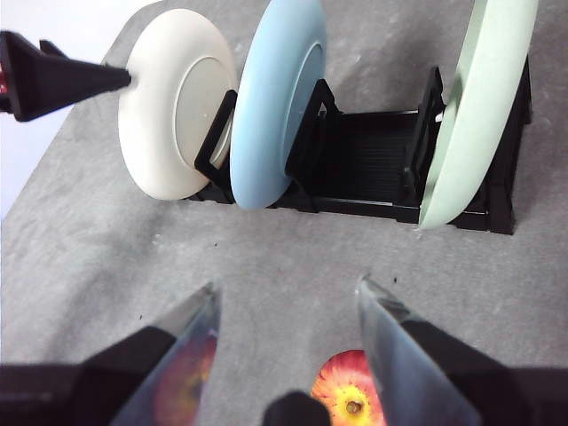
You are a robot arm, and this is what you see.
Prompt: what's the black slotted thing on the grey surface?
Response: a dish rack

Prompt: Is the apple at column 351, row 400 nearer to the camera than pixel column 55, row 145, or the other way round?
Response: the apple at column 351, row 400

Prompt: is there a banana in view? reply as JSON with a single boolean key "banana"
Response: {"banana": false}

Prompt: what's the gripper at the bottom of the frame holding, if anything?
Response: It isn't holding anything, its jaws are open.

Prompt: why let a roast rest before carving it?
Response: Resting helps the meat hold on to its juices when it's cut.

